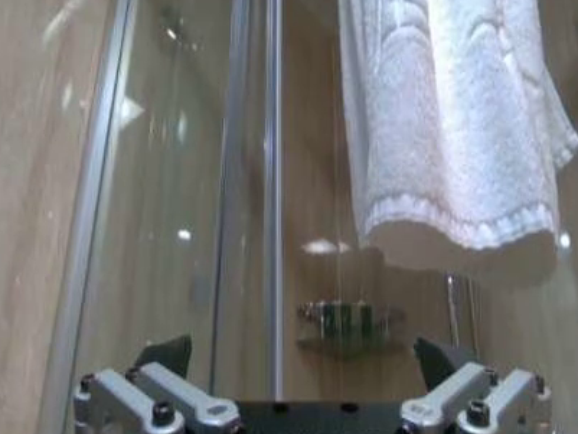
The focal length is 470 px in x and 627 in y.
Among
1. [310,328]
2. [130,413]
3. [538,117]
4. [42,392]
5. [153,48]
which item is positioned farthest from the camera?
[310,328]

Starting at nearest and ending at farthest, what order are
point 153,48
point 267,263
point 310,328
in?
point 267,263
point 153,48
point 310,328

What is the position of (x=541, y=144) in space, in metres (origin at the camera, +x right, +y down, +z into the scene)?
(0.221, -0.048, 0.415)

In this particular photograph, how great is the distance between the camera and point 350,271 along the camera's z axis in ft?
4.761

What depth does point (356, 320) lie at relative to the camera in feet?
4.318

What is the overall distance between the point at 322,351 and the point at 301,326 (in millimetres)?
95

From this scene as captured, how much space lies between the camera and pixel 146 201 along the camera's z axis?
34.31 inches

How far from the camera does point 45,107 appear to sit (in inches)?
34.23

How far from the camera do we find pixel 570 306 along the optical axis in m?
1.072

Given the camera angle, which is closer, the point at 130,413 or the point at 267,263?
the point at 130,413

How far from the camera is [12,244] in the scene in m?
0.783

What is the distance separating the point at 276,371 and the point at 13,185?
0.566 m

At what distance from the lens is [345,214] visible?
1.502 metres

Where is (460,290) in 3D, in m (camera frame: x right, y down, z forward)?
(0.444, 0.142, 1.240)

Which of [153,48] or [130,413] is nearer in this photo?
[130,413]

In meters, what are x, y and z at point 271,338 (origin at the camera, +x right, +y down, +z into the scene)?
(-0.022, 0.104, 0.547)

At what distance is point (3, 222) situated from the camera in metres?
0.777

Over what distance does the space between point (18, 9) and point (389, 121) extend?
78.8 cm

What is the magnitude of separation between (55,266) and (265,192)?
460 millimetres

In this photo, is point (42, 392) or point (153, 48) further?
point (153, 48)

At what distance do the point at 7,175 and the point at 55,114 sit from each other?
0.434ft

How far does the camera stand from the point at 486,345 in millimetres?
1168

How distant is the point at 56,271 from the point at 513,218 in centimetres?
75.3
